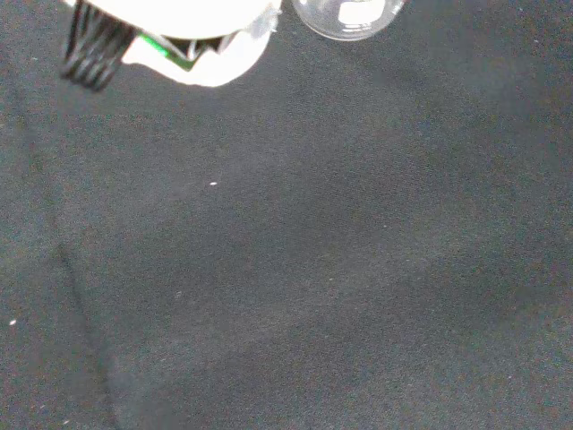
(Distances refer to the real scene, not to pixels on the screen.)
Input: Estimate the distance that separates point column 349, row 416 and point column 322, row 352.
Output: 2.4 cm
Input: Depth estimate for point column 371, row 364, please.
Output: 20.3 cm
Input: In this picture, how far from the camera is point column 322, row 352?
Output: 20.3 cm
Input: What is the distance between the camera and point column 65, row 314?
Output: 20.2 cm
